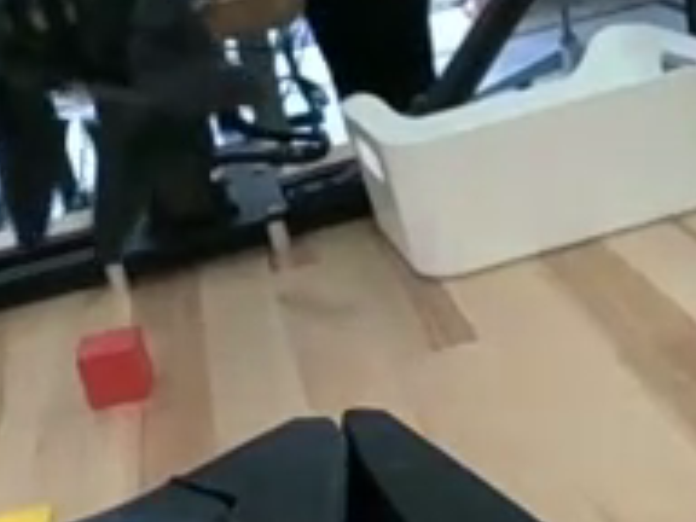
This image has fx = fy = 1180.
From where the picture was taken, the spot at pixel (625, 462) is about 451 millimeters away.
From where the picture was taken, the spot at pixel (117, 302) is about 716 millimeters away.
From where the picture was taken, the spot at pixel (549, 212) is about 642 millimeters away.
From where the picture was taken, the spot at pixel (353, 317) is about 623 millimeters away.
